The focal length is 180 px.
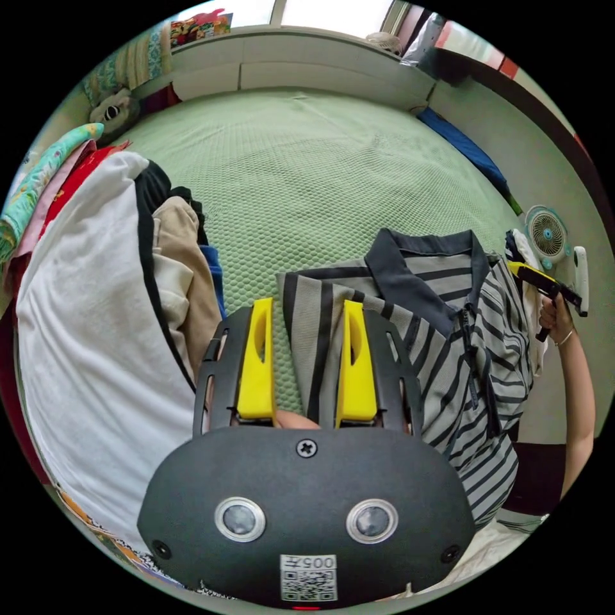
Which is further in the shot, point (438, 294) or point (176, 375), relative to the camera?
point (438, 294)

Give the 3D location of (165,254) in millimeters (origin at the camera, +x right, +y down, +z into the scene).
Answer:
(-81, -31, 77)

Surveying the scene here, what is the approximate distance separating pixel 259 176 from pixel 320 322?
0.206 m

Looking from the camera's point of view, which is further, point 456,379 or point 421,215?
point 421,215

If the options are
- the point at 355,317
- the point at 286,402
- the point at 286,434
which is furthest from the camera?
the point at 286,402

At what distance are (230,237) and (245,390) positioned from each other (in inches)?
5.95

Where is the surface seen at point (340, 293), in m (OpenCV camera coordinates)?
(0.025, -0.015, 0.152)

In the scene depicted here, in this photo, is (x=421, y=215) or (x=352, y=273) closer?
(x=352, y=273)

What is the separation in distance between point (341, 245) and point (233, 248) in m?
0.109

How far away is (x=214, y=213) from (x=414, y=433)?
0.244m

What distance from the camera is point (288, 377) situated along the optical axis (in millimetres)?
140

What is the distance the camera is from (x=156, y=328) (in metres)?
0.061

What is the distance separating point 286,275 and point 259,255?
0.039 meters

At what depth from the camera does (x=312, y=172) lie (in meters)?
0.208

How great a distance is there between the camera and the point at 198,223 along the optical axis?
0.313ft

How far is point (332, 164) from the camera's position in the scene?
223 mm

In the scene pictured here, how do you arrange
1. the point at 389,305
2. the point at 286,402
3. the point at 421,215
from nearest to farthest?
the point at 286,402 → the point at 389,305 → the point at 421,215

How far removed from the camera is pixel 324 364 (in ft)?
0.462

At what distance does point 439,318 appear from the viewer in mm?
174

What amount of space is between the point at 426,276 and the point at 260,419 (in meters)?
0.223

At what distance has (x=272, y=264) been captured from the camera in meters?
0.160

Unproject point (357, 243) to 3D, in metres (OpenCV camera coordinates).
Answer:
(0.049, -0.072, 0.183)

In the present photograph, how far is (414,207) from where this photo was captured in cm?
22.2
